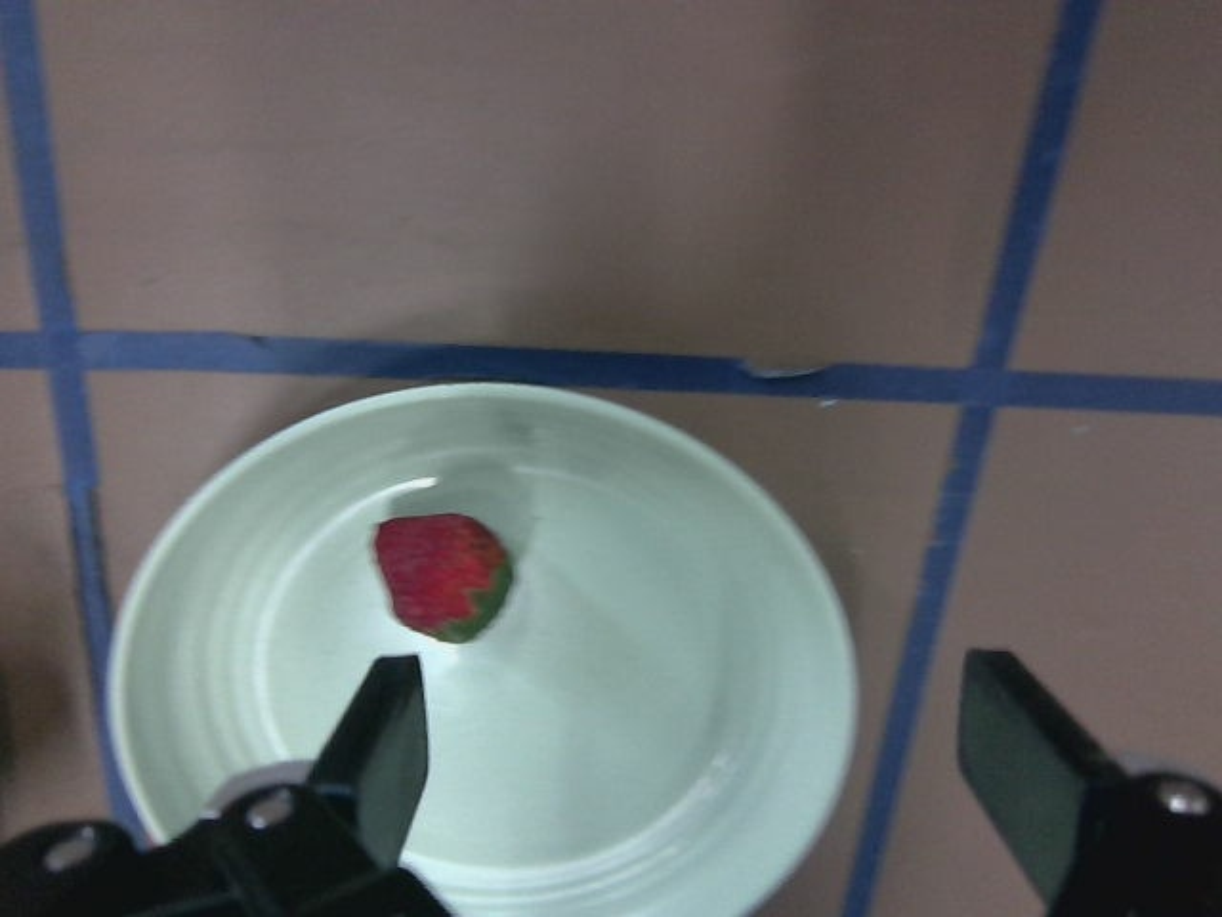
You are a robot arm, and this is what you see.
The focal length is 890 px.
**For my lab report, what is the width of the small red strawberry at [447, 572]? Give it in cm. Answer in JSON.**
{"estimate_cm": 3.1}

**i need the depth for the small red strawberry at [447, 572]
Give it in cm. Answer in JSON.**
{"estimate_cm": 22.7}

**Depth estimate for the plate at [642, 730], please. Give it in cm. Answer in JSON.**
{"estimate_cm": 25.5}

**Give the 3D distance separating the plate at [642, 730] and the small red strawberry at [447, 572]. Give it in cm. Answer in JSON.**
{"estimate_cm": 7.5}

